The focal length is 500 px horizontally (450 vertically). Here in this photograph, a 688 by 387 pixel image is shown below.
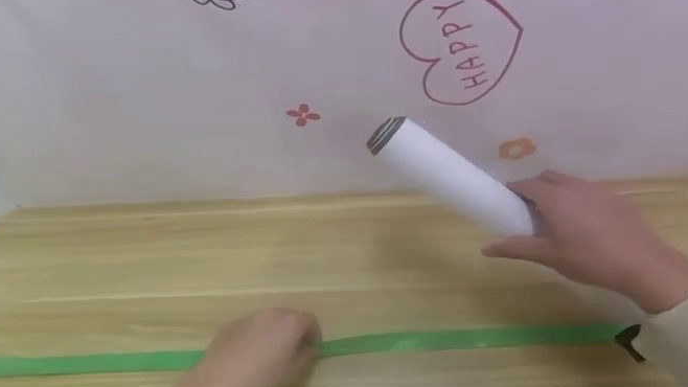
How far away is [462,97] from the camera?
53.2 centimetres

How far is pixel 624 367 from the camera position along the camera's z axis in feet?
1.501

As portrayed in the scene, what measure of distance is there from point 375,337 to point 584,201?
0.773ft

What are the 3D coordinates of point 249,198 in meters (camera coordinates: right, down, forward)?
(-0.115, 0.007, 0.611)

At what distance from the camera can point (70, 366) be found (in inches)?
18.95

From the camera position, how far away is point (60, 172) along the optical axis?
0.620 metres

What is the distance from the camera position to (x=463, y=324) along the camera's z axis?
519 mm

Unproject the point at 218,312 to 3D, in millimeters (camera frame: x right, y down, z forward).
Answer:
(-142, 151, 555)

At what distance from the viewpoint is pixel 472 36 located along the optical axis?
1.550 ft

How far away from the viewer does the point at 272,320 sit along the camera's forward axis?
413mm

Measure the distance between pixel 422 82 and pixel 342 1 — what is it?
11.4 cm

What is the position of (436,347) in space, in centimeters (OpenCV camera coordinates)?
(9.1, 16.7, 47.3)

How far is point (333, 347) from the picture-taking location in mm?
470

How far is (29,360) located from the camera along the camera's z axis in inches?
18.96

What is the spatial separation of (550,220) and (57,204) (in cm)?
56.6
